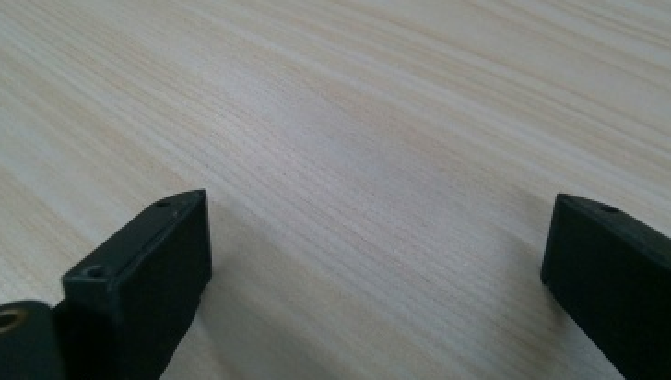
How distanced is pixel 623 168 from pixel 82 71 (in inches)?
6.91

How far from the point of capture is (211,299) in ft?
0.33

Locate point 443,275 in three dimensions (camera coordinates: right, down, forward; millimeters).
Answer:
(28, 22, 103)

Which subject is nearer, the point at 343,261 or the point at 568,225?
the point at 568,225

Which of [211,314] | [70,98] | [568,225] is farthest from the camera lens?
[70,98]

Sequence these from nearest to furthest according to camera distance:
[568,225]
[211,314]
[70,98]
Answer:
1. [568,225]
2. [211,314]
3. [70,98]

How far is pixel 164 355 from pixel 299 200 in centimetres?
5.4

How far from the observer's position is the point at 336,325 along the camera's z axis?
0.323ft

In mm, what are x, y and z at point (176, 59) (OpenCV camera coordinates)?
(-55, -45, 137)

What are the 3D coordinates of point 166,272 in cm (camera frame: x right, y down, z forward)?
(-2.9, 1.4, 6.8)

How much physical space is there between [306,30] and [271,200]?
0.07 meters

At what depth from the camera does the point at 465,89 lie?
13.0 centimetres

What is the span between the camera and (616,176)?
115 millimetres

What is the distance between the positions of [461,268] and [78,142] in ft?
0.39

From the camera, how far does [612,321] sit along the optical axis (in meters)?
0.07

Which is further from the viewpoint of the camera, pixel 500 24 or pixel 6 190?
pixel 500 24

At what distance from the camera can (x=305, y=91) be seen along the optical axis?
0.13m

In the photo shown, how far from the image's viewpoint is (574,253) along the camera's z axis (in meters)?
0.08

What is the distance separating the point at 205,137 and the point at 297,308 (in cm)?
5.9

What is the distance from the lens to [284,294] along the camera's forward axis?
0.334ft

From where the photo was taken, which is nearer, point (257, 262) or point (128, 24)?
point (257, 262)

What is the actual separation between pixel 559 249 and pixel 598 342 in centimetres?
1.8

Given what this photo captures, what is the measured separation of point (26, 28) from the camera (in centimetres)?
14.5
